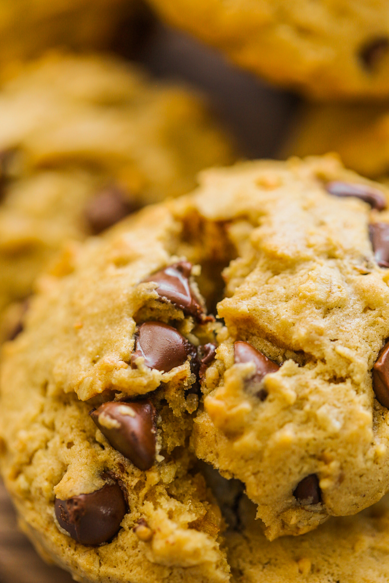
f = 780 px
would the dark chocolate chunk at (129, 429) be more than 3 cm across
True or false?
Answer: False
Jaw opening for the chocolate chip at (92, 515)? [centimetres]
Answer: I'd put it at 1.0 cm.
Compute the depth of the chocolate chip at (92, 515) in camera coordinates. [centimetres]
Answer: Estimated at 11.6 cm.
